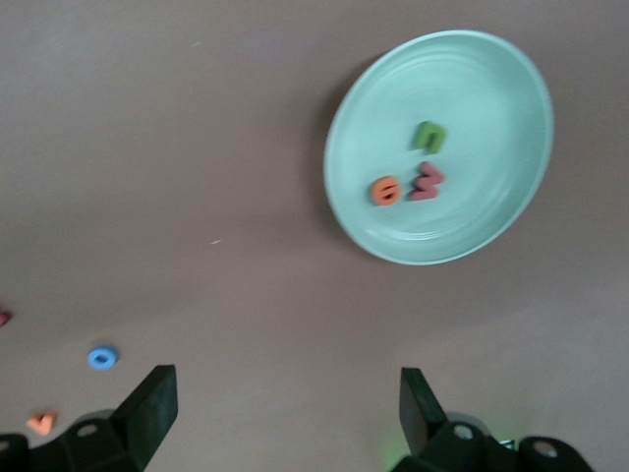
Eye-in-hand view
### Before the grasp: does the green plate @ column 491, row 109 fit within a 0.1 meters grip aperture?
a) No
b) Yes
a

